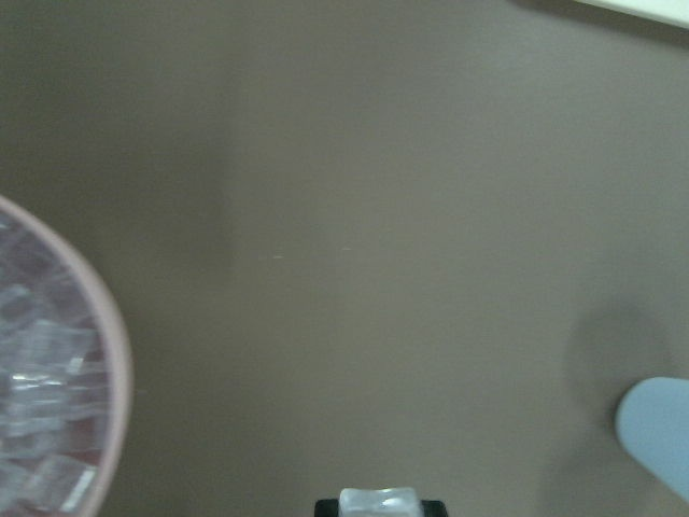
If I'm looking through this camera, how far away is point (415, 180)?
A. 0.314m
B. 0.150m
A. 0.314m
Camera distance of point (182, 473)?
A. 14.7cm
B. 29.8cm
B. 29.8cm
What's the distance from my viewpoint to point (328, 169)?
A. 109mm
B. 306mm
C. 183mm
B. 306mm
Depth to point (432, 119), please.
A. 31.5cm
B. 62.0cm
A. 31.5cm
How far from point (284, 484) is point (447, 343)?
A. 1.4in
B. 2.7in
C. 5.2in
C. 5.2in
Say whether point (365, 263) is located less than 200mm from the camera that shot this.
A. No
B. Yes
A. No
